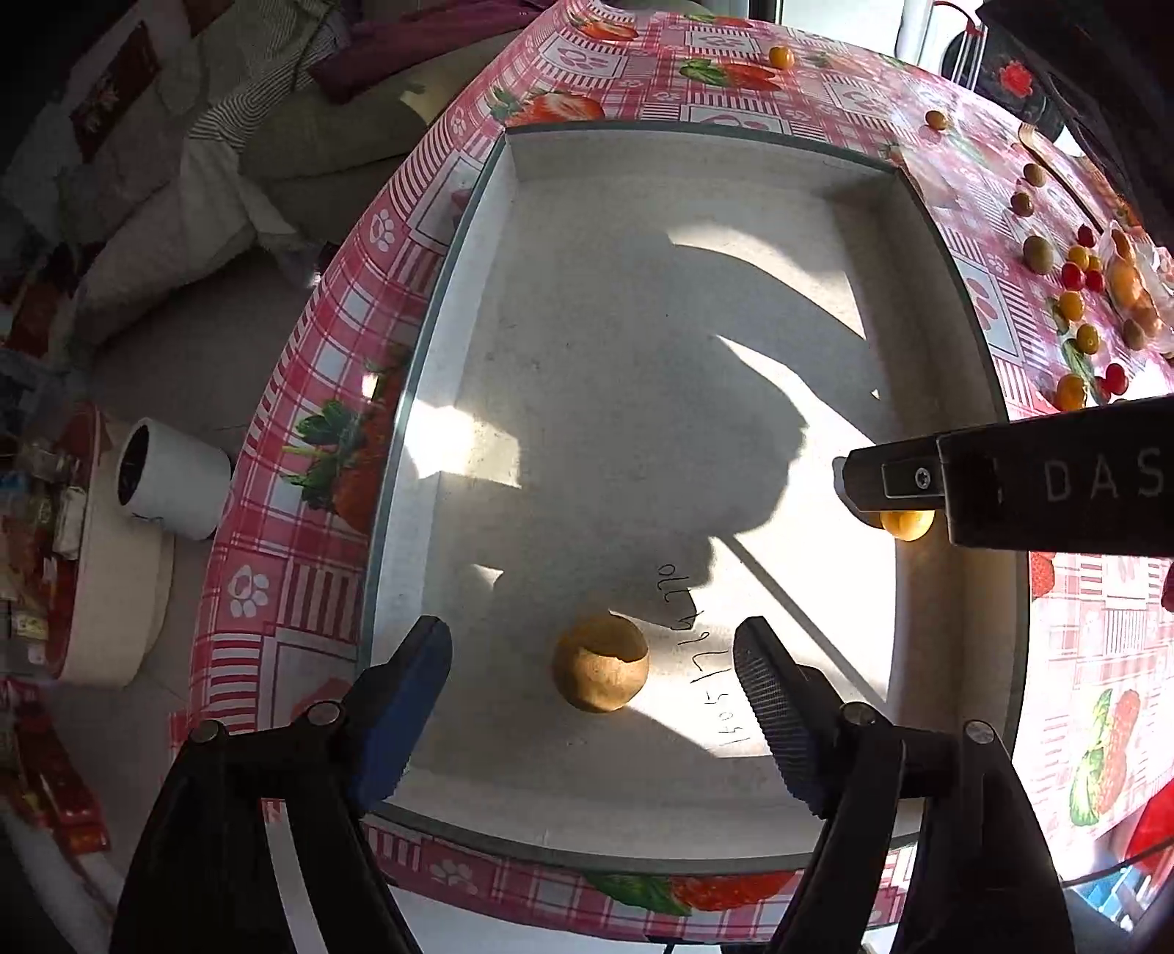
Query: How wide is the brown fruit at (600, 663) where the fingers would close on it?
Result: Approximately 2.7 cm.
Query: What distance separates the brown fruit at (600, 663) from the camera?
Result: 11.3 cm, roughly.
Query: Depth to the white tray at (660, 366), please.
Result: Somewhere near 16.2 cm.
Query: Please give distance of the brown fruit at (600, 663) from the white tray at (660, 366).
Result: Close to 10.7 cm.
